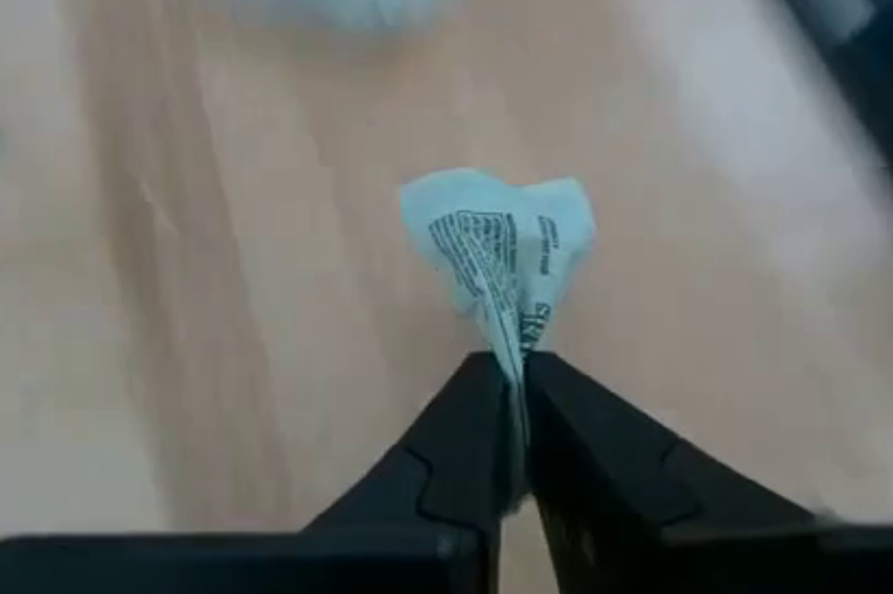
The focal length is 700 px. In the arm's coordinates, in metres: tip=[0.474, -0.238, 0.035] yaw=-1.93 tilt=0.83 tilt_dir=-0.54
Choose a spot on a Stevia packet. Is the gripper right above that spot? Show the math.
Stevia packet: at (499, 246)
Where the gripper would land: (506, 374)
Offset right in the image ≈ -0.002 m
Offset up in the image ≈ 0.020 m
Image right, in the arm's axes = (cos(yaw), sin(yaw)) = (cos(-1.93), sin(-1.93)) = (-0.352, -0.936)
Image up, in the arm's axes = (-sin(yaw), cos(yaw)) = (0.936, -0.352)
Move = offset right × image right + offset up × image up = -0.002 × (-0.352, -0.936) + 0.020 × (0.936, -0.352) = (0.019, -0.005) m
New position = tip + move = (0.474, -0.238) + (0.019, -0.005) = (0.493, -0.243) m
Length of the move = √(0.019² + (-0.005)²) = 0.01965 m
Lined up (within 0.02 m)? 0.01965 < 0.02, so yes
